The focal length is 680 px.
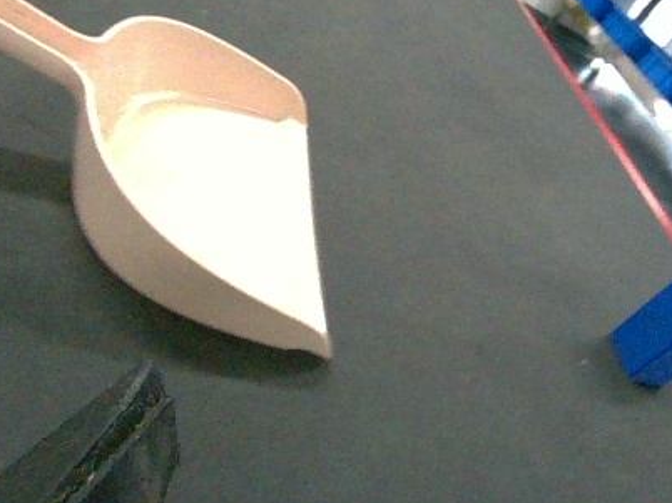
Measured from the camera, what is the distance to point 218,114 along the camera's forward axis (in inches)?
19.95

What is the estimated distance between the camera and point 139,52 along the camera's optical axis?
43.7 cm

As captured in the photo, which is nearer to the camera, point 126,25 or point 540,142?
point 126,25

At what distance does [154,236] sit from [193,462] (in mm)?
108

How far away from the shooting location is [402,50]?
0.808 meters

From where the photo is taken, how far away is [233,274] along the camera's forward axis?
0.405 meters

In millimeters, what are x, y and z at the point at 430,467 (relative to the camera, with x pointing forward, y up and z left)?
(392, -125, -55)

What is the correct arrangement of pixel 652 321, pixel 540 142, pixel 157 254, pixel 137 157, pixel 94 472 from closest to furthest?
pixel 94 472 → pixel 157 254 → pixel 137 157 → pixel 652 321 → pixel 540 142

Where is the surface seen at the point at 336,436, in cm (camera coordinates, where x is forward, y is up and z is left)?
(37.4, -10.1, -0.1)

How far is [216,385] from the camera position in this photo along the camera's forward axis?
0.357 m

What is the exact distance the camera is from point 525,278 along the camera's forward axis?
22.86 inches

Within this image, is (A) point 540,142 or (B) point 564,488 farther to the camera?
(A) point 540,142

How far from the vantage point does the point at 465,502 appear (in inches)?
15.36

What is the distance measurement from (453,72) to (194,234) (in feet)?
1.784

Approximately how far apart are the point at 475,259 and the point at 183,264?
29.8 centimetres

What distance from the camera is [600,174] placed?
0.863 m

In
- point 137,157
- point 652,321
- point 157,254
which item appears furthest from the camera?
point 652,321

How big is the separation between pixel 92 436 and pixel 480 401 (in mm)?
394

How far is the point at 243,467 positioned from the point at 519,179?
0.492 m

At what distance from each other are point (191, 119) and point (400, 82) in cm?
32.2

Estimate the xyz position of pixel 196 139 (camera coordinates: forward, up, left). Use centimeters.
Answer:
(47.6, 7.9, 9.7)

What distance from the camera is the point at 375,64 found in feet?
2.418

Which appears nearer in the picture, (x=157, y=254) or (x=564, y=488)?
(x=157, y=254)
